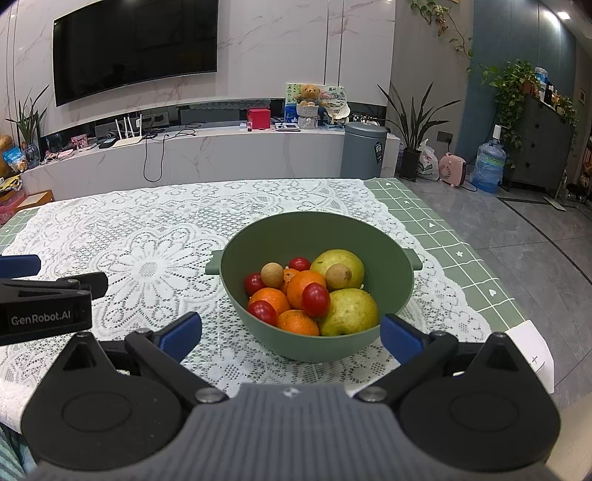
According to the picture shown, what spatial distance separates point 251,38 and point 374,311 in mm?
1788

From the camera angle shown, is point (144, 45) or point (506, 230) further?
point (506, 230)

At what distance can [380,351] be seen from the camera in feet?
0.907

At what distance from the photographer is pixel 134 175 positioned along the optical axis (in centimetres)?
149.4

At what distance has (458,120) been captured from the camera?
1.863 metres

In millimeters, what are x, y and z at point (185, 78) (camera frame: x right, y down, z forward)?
(-680, -1089, 1430)

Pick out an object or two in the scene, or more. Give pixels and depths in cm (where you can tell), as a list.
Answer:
- table (458, 254): 42.5 cm
- white lace cloth (148, 259)

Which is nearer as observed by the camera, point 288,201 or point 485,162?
point 288,201

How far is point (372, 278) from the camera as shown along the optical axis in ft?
1.066

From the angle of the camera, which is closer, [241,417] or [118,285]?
[241,417]

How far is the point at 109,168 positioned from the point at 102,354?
1.834 metres

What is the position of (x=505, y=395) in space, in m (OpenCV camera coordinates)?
(0.052, 0.036, 0.045)

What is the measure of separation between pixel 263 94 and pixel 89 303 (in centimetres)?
180.8

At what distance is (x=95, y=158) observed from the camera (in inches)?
53.91

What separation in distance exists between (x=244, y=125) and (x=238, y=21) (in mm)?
720

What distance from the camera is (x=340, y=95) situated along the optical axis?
64.16 inches

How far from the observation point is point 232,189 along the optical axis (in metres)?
0.592

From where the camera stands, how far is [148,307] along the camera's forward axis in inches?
12.21
